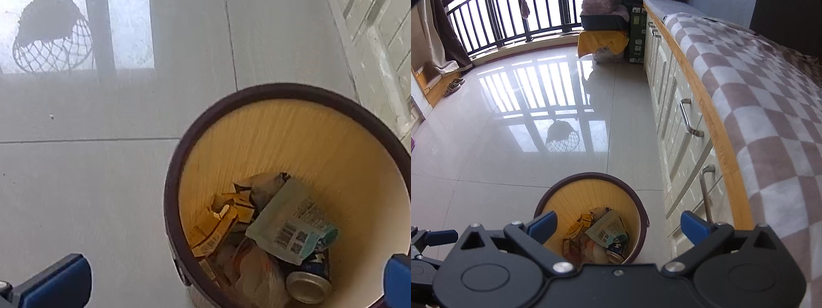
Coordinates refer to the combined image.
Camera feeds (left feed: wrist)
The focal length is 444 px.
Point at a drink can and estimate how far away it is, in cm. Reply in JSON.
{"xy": [307, 285], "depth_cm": 53.0}
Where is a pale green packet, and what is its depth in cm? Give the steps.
Location: (289, 227)
Endpoints: (268, 202), (323, 250)
Size in pixels = √((323 - 268)² + (250 - 202)²) = 73 px
True size ≈ 8.9 cm
Distance = focal length × true size / size in pixels = 444 × 8.9 / 73 = 54.1 cm
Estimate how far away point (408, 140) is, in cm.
58.8
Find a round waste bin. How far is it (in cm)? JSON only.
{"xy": [407, 165], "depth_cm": 42.3}
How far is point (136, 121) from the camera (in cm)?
70.1
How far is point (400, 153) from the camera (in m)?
0.43
